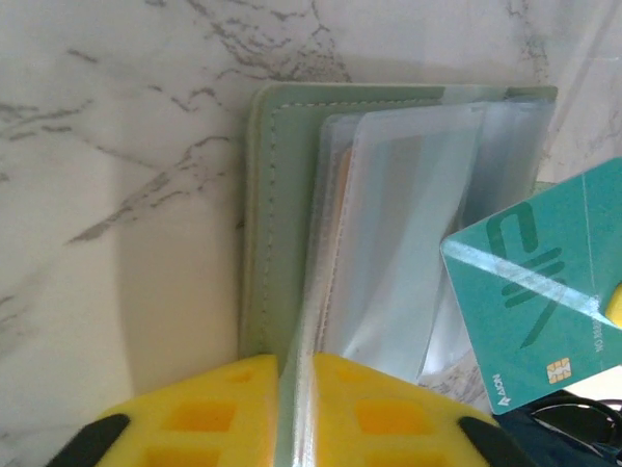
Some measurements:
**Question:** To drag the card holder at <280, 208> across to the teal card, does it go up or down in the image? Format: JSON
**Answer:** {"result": "down"}

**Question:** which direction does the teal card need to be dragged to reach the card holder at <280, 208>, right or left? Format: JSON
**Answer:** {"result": "left"}

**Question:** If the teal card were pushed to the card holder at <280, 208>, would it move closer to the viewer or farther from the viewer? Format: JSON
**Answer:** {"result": "closer"}

